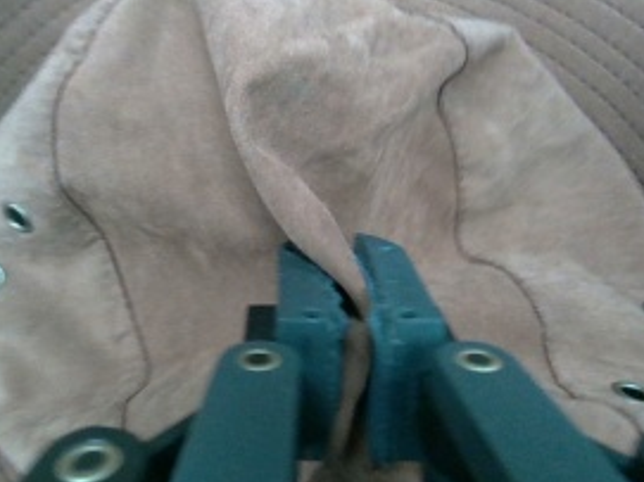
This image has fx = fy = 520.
The spot at pixel (253, 357) appears at a camera distance of 71mm.
The spot at pixel (74, 457) lies at roughly 55mm from the camera.
The spot at pixel (241, 359) has a depth from the camera of 70mm.
The estimated depth of the spot at pixel (219, 433) from the camera is 56mm.
